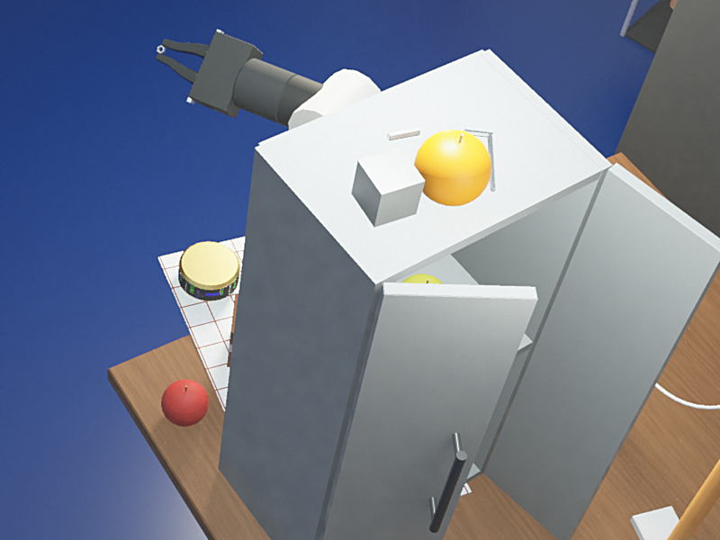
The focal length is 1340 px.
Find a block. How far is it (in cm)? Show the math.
Position in the image: (387, 187)
Endpoints: (377, 154), (398, 219)
Size in the image = √((398 - 377)² + (219 - 154)²) = 68 px
Physical size ≈ 6.2 cm
Depth = focal length × physical size / size in the image = 1340 × 6.2 / 68 = 122.2 cm
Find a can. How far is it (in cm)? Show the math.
Position in the image: (209, 271)
Endpoints: (209, 242), (209, 301)
Size in the image = 301 - 242 = 59 px
Physical size ≈ 8.6 cm
Depth = focal length × physical size / size in the image = 1340 × 8.6 / 59 = 195.3 cm
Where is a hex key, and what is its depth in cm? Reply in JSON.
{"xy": [490, 150], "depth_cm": 127.7}
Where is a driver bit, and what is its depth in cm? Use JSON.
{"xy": [403, 133], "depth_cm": 127.2}
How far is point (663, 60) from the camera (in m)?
2.001
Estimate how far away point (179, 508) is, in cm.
237.7
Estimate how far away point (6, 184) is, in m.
2.800
